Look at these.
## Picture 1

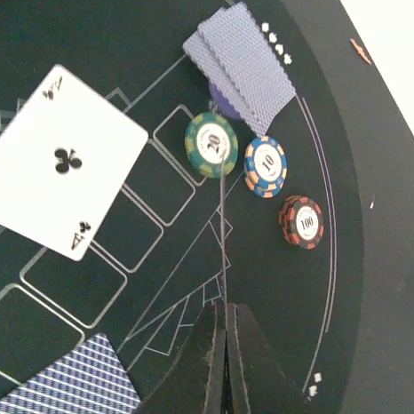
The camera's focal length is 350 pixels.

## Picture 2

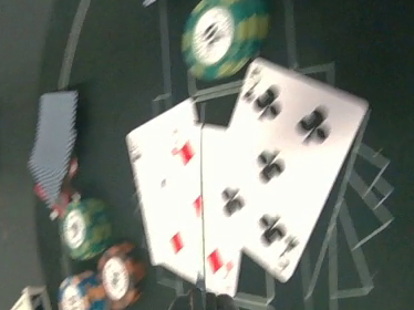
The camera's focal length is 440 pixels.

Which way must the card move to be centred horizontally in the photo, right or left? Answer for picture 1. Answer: right
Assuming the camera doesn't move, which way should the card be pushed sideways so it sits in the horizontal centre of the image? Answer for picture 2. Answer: left
